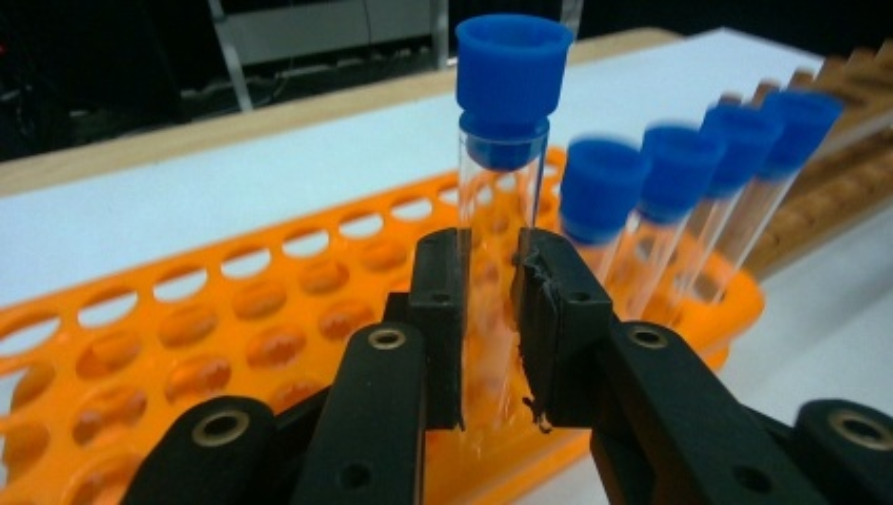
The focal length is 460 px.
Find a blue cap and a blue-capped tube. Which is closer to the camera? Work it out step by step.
Blue cap: pixel (605, 171), depth ≈ 8.4 cm
Blue-capped tube: pixel (493, 93), depth ≈ 5.9 cm
Compare the depths: 5.9 < 8.4
Answer: blue-capped tube
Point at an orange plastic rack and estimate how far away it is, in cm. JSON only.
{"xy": [228, 320], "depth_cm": 14.7}
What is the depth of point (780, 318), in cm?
20.9
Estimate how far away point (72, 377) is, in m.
0.132
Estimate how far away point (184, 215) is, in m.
0.268
